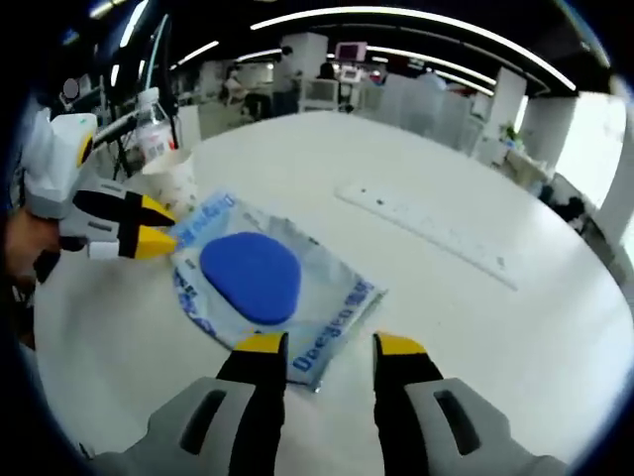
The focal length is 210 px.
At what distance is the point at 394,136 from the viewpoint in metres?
0.593

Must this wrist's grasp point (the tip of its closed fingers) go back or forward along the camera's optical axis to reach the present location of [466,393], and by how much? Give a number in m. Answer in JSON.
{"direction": "back", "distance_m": 0.081}

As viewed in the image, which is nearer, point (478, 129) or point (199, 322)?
point (199, 322)

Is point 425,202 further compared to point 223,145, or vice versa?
point 223,145

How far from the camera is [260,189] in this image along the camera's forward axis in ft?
0.939

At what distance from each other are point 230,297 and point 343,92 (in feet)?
10.174

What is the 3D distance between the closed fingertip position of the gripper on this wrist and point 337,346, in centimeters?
1.4

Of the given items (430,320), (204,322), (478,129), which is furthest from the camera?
(478,129)

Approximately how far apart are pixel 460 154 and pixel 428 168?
338 millimetres

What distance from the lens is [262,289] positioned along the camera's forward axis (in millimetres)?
160

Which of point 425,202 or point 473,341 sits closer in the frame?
point 473,341

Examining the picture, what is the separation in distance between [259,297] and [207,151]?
0.426m

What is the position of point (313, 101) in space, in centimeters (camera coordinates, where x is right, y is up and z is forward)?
(-16.6, 177.7, 224.5)

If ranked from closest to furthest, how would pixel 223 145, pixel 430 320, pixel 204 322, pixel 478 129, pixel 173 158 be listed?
pixel 204 322, pixel 430 320, pixel 173 158, pixel 223 145, pixel 478 129

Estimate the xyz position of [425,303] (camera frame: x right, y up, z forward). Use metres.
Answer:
(0.092, -0.058, 0.175)

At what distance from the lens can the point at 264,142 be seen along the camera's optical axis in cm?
44.3

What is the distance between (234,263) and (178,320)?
0.076 m

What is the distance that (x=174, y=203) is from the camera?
192 mm

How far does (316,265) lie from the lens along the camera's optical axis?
0.184 meters

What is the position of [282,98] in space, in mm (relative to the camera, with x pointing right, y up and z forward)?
(-698, 2277, 2742)

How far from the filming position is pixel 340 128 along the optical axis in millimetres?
578

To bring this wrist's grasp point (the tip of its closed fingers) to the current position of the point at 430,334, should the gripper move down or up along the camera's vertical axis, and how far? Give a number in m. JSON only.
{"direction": "down", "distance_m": 0.025}

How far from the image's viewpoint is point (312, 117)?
68.7cm

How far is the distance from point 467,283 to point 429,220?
107mm

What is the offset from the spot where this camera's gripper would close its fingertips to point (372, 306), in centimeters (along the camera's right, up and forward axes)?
(2.8, -0.1, 4.3)

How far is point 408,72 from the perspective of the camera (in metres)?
2.060

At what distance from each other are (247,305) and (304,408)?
8.8cm
